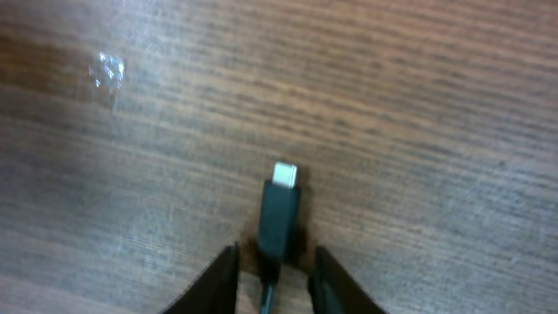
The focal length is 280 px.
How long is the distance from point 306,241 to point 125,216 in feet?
0.214

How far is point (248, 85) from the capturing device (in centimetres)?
8.9

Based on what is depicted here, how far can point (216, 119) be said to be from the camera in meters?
0.092

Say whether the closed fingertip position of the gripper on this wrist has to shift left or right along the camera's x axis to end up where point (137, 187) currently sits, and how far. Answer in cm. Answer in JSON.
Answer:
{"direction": "left", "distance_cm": 4.9}

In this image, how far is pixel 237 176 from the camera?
0.311 ft

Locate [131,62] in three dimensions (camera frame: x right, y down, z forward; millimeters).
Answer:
(-47, -30, 91)

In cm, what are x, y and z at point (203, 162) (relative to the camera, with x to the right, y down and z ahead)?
(-2.4, 0.2, 9.5)

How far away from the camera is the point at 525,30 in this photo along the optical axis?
0.080 m

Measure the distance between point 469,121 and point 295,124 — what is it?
53 mm

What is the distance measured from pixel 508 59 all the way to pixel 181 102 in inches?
3.91

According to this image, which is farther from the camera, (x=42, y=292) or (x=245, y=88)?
(x=42, y=292)

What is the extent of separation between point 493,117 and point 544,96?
0.047ft

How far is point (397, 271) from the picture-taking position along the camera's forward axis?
0.313 feet

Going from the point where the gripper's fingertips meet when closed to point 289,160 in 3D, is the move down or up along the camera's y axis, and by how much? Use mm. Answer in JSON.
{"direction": "up", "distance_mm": 34}

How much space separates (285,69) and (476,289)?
0.317 ft

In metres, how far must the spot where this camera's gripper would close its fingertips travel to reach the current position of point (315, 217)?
0.019

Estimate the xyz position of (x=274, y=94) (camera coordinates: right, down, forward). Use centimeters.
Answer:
(-0.1, -1.9, 8.9)

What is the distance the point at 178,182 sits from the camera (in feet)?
0.319

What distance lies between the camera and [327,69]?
86 millimetres

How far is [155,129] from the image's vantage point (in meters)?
0.094

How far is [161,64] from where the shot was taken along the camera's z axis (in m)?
0.091

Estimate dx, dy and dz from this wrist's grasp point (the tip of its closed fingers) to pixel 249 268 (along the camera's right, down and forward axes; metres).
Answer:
(-0.009, 0.005, 0.005)

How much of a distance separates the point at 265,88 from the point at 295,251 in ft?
0.183
